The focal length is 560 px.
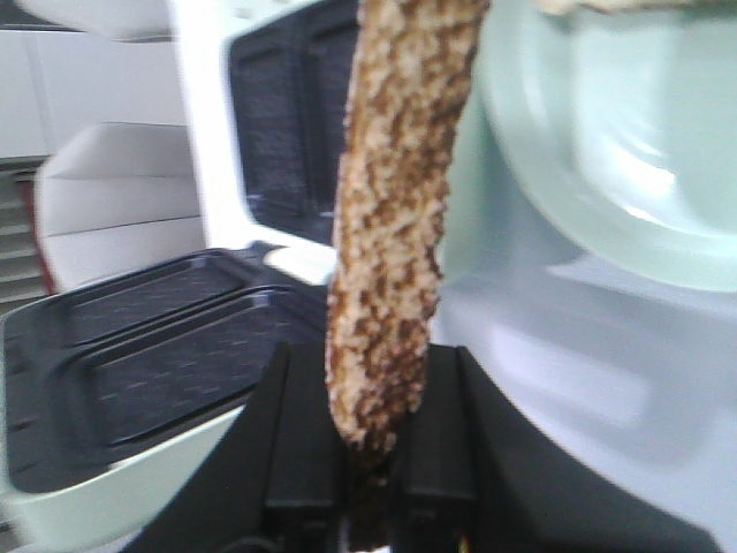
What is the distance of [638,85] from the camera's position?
0.220 meters

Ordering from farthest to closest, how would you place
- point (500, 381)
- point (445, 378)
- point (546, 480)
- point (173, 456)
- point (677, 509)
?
point (500, 381)
point (677, 509)
point (173, 456)
point (445, 378)
point (546, 480)

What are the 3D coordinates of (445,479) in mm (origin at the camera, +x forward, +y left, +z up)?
(80, -11, -32)

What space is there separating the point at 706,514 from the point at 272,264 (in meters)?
0.270

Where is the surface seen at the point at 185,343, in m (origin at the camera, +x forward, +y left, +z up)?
(0.301, 0.097, -0.049)

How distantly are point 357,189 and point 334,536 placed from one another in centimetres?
4.6

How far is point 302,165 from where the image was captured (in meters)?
0.355

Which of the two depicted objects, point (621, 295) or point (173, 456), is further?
point (621, 295)

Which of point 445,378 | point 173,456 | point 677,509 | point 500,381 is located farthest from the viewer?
point 500,381

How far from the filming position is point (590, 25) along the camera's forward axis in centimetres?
23.2

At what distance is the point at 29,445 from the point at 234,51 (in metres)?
0.292

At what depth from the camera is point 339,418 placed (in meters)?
0.088

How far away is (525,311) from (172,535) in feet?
0.835

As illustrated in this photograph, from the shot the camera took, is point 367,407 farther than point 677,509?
No

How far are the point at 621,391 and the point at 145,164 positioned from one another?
4.756ft

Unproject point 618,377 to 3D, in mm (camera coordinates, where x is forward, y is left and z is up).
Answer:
(257, -113, -57)

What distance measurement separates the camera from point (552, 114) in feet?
0.831

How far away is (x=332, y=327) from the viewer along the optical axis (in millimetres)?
86

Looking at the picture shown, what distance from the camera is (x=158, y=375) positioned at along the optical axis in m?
0.272

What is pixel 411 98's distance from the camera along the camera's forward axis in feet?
0.238

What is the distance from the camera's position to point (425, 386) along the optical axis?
9.8cm

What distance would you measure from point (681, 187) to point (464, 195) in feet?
0.288
